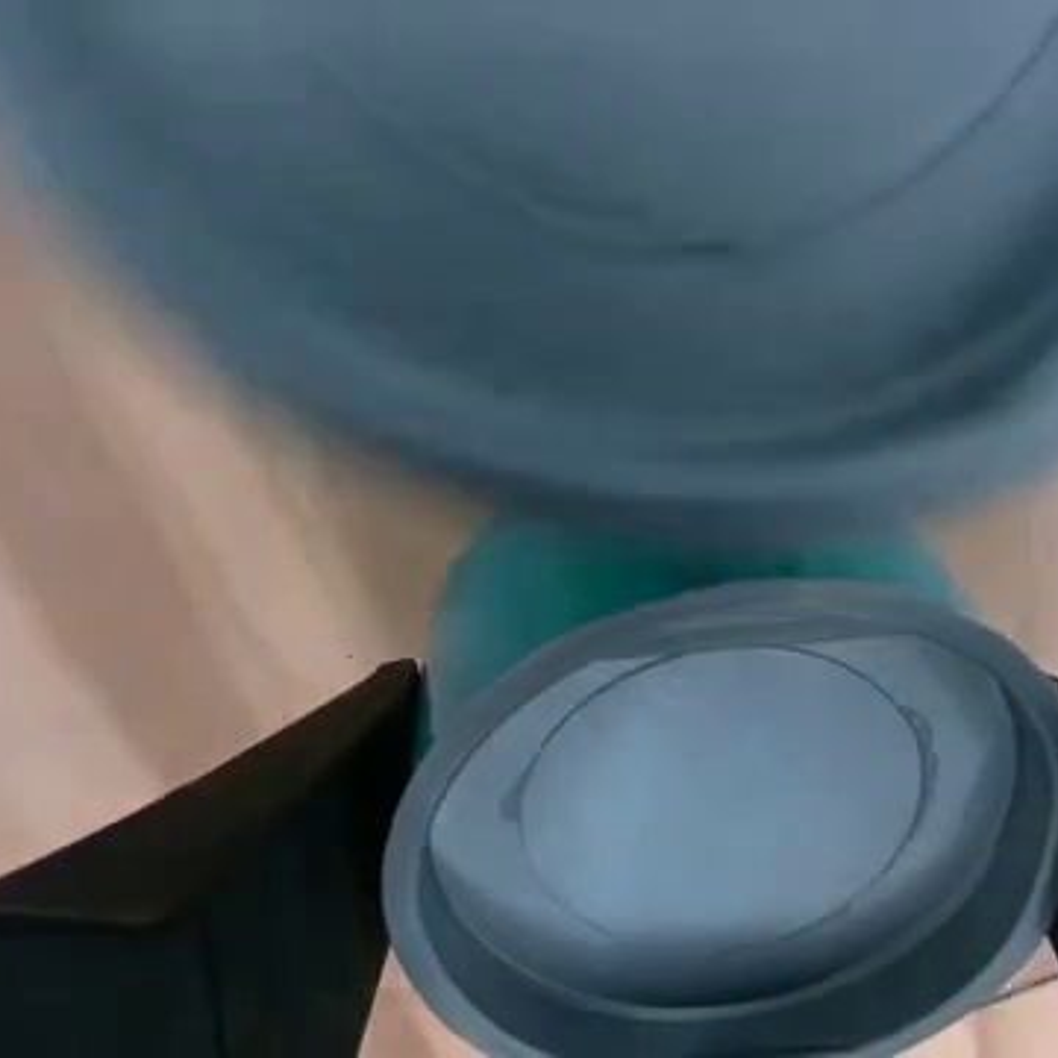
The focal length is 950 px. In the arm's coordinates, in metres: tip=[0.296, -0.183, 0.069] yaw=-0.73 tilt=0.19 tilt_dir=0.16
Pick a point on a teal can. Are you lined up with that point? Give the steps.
Teal can: pixel (730, 809)
Spot straight below the gripper: (726, 694)
Gap right in the picture ≈ -0.004 m
Gap up in the picture ≈ -0.003 m
Picture right, in the arm's axes = (cos(yaw), sin(yaw)) = (cos(-0.73), sin(-0.73)) = (0.745, -0.667)
Picture up, in the arm's axes = (-sin(yaw), cos(yaw)) = (0.667, 0.745)
Move = gap right × picture right + gap up × picture up = -0.004 × (0.745, -0.667) + (-0.003) × (0.667, 0.745) = (-0.005, 0.000) m
Goal = tip + move = (0.296, -0.183) + (-0.005, 0.000) = (0.291, -0.183) m
Distance to move = √((-0.005)² + 0.000²) = 0.005 m
Lined up (within 0.02 m)? 0.005 < 0.02, so yes
